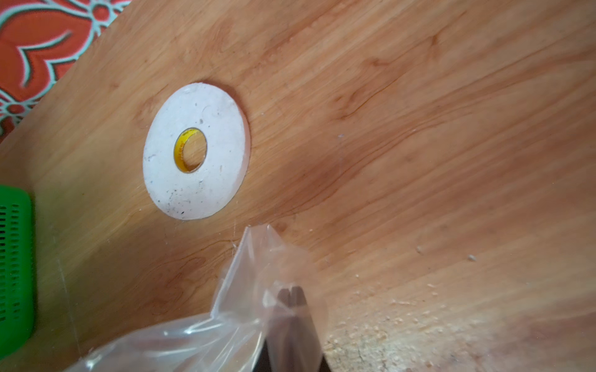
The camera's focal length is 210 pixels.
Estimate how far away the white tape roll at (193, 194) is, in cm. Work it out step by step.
True span ≈ 12.1 cm
Edges: (180, 218), (213, 86)
Apparent span = √((213 - 180)² + (218 - 86)²) = 136 px
Distance = focal length × true span / apparent span = 210 × 12.1 / 136 = 18.7 cm
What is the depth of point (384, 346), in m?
0.137
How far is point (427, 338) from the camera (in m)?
0.129
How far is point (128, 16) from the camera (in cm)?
27.5
